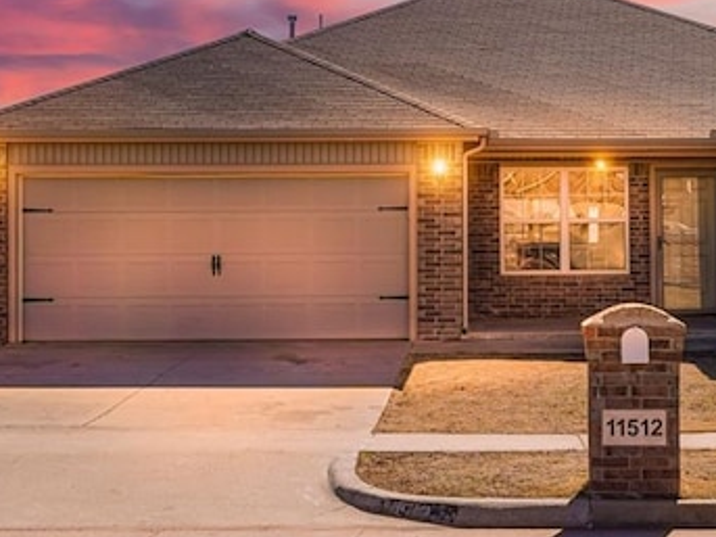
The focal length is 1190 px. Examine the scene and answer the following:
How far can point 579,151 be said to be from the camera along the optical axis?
56.3 ft

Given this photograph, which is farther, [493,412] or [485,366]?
[485,366]

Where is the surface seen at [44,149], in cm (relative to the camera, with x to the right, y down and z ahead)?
(-418, -161, 1641)

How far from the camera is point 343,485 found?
27.8 feet

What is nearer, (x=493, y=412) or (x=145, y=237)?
(x=493, y=412)

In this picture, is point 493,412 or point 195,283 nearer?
point 493,412

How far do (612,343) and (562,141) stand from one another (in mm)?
9358

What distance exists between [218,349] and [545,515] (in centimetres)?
881

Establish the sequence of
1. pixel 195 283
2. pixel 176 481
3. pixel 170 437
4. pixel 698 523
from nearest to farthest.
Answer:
pixel 698 523
pixel 176 481
pixel 170 437
pixel 195 283

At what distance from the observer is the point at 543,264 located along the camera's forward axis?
1805cm

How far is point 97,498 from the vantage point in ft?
28.3

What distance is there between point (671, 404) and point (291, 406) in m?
5.22

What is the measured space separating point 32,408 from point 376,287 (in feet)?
17.5

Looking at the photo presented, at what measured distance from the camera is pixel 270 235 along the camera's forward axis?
642 inches

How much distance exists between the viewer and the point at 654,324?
25.3ft

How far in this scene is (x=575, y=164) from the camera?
1787 centimetres

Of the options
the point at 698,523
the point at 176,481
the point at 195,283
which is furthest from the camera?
the point at 195,283

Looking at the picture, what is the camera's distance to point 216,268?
16424mm

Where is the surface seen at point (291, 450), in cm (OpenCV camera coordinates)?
(-55, 151, 1008)

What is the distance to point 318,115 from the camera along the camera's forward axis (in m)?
16.1

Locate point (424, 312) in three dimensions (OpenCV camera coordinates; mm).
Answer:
(900, 588, 15979)

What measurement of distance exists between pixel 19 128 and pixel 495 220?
6.89 meters

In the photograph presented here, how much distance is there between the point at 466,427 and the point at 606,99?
31.4 ft
